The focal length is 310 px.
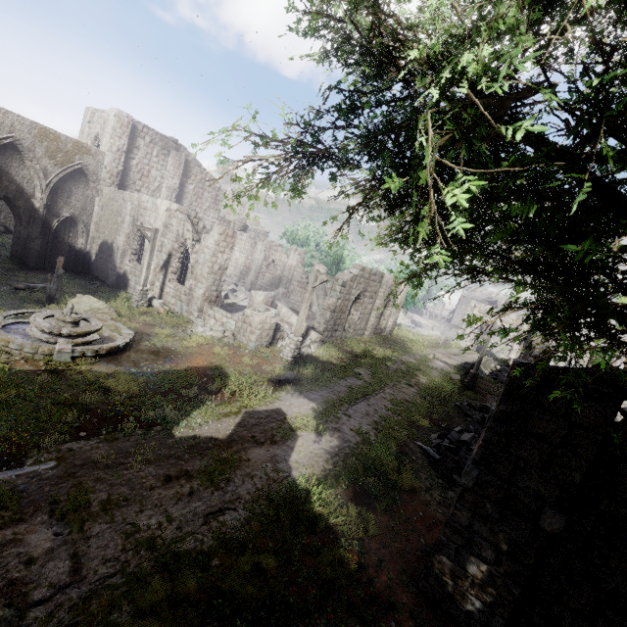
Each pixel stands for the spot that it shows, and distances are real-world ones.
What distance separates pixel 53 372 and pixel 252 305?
46.4 ft

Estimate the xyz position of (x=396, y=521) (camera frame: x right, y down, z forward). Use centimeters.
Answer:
(194, 487, 733)

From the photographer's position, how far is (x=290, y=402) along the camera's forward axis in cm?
1132

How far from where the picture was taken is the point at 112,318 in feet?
48.9

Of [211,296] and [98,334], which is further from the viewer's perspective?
[211,296]

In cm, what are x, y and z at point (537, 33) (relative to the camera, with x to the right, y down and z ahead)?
(132, -165, 185)

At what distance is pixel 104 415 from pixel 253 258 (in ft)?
96.7

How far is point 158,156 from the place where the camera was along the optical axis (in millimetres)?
28203

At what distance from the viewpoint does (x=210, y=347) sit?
574 inches

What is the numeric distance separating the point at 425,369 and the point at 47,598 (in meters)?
21.2

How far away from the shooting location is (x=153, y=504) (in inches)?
233

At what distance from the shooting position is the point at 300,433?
31.5 ft

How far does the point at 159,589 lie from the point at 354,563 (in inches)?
135

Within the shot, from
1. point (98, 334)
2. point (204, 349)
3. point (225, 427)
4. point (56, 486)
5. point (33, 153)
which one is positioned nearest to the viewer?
point (56, 486)

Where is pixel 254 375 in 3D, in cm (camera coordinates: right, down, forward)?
(-241, 253, 1273)

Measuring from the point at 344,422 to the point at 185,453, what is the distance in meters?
5.54

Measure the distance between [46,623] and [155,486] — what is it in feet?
8.04

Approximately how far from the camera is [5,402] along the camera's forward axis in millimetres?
7457

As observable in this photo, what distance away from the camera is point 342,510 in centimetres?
709

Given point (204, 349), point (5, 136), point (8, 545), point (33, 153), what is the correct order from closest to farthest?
1. point (8, 545)
2. point (204, 349)
3. point (5, 136)
4. point (33, 153)

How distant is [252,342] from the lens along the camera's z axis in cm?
1580

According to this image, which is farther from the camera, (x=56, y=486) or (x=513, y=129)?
(x=56, y=486)

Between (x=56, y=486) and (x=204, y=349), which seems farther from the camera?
(x=204, y=349)
